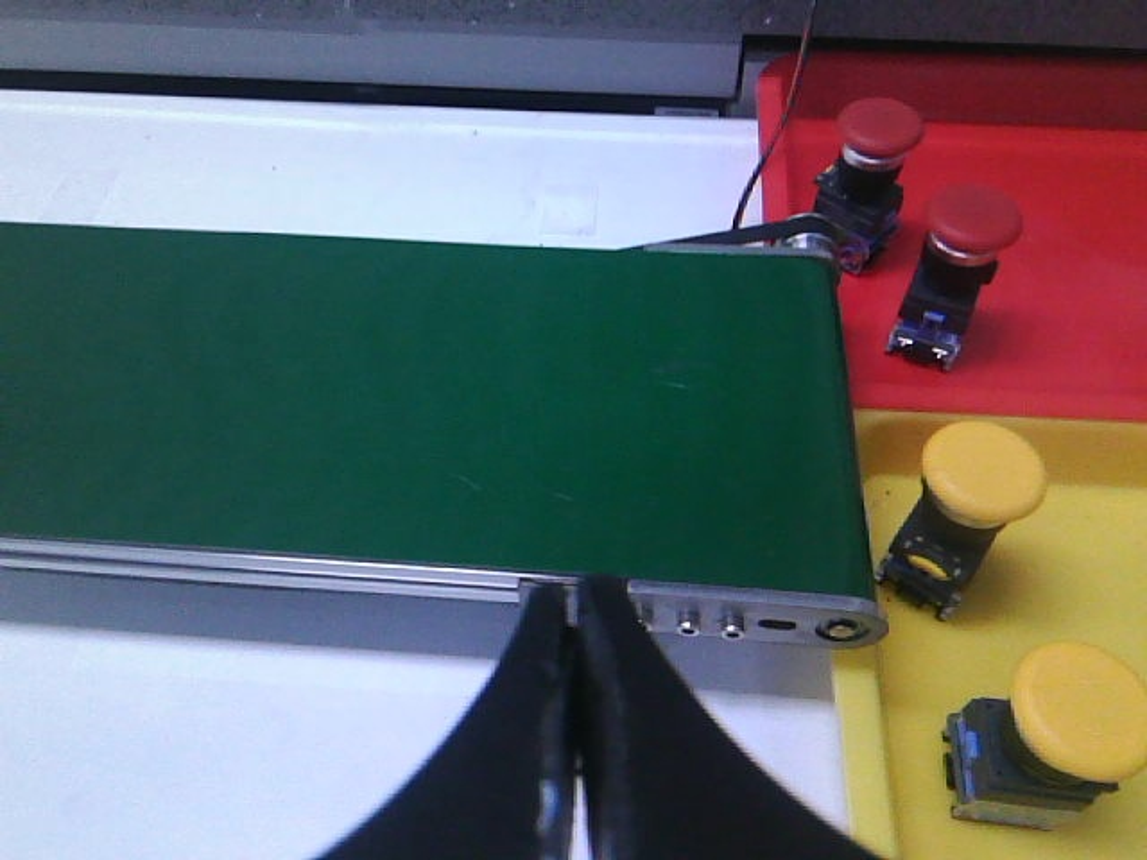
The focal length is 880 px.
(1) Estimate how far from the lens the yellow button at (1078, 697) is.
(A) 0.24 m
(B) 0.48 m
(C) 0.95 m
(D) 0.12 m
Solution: (A) 0.24 m
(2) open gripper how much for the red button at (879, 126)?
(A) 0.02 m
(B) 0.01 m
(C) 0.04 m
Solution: (C) 0.04 m
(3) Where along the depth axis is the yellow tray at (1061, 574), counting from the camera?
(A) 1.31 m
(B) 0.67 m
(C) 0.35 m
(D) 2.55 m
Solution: (C) 0.35 m
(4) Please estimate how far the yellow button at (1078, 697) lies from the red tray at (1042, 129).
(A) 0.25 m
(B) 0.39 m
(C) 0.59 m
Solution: (B) 0.39 m
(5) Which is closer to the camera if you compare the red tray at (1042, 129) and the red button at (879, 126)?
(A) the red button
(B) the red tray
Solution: (A) the red button
